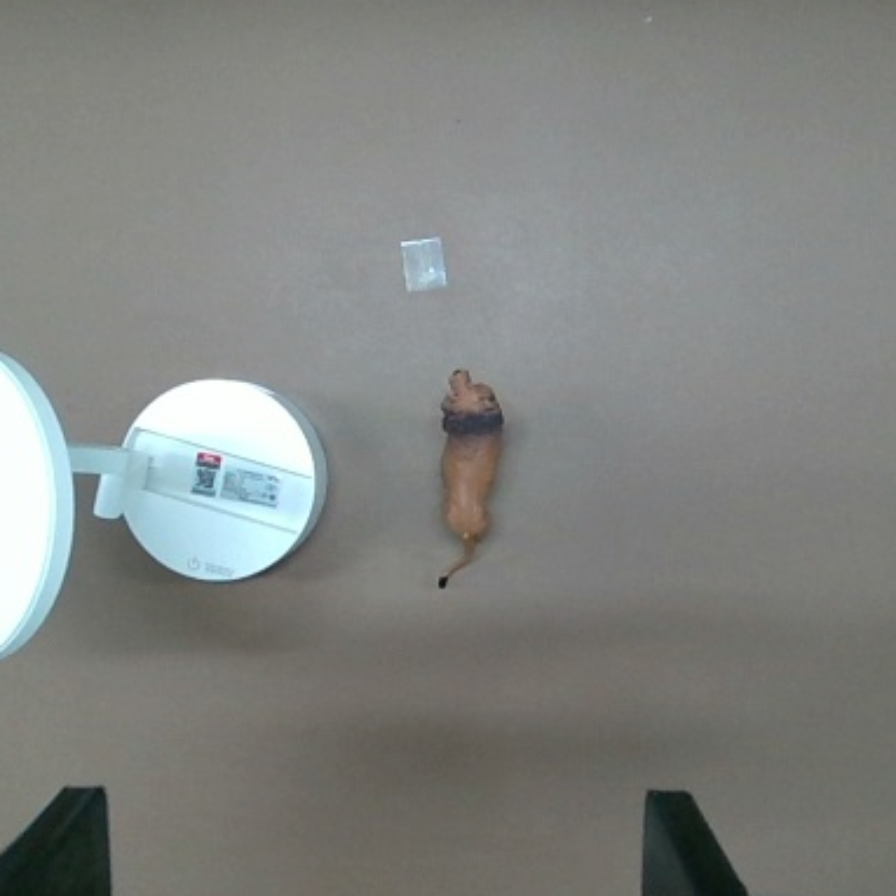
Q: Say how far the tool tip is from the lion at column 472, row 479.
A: 337 millimeters.
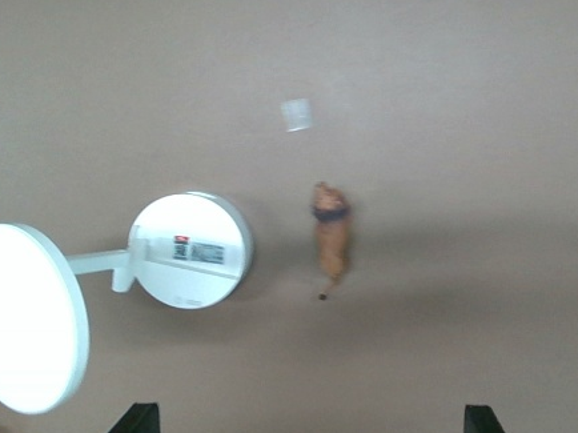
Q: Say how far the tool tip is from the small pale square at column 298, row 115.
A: 398 millimeters.
